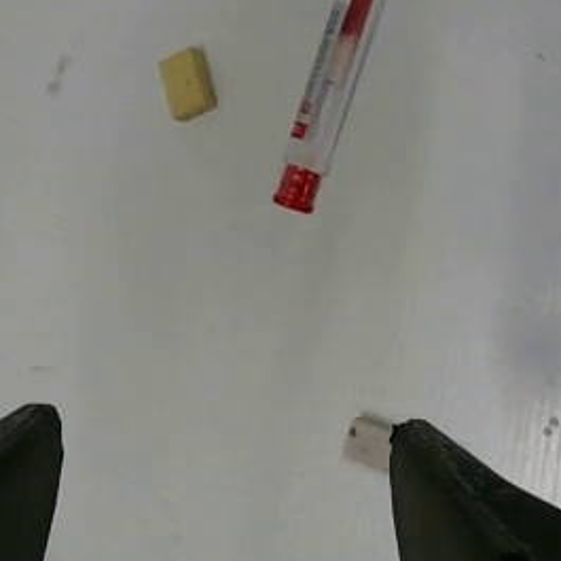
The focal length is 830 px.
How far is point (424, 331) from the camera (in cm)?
39.6
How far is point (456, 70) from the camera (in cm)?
38.5
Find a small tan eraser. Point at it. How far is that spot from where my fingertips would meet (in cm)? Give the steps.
Where the fingertips would meet: pixel (220, 433), depth ≈ 14.9 cm
Small tan eraser: pixel (187, 83), depth ≈ 44.0 cm
Ahead = object depth − fingertip depth = 44.0 − 14.9 = 29.1 cm
Right of the fingertips ≈ -2.9 cm
Down from the fingertips ≈ -15.2 cm
Straight-line distance = √(ahead² + right² + down²) = √(29.1² + (-2.9)² + (-15.2)²) = 33.0 cm
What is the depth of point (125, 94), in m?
0.470
